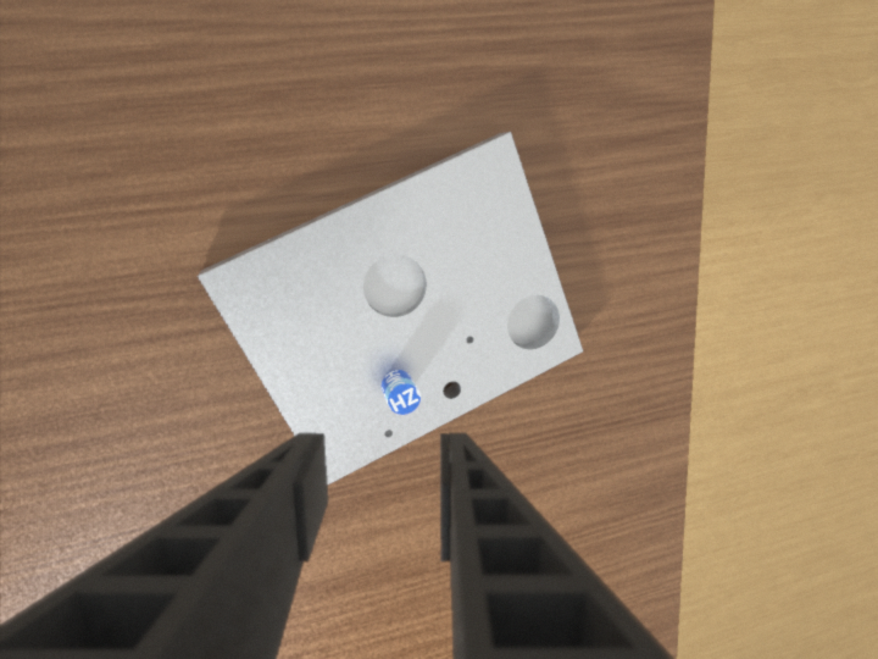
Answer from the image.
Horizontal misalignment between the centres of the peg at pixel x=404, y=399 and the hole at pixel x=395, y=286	5 centimeters
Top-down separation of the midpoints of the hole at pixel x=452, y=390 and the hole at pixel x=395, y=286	7 centimeters
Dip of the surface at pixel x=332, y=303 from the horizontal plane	0°
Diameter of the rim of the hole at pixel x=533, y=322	3 centimeters
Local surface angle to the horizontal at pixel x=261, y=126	0°
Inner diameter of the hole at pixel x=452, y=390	1 centimeter
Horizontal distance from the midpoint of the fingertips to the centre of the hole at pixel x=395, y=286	4 centimeters
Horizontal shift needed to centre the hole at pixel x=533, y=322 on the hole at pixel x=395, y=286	8 centimeters
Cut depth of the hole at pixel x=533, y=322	1 centimeter
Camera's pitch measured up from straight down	23°
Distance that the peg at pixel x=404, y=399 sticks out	2 centimeters
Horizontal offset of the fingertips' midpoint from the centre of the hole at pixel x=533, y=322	12 centimeters
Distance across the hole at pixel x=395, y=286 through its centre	3 centimeters
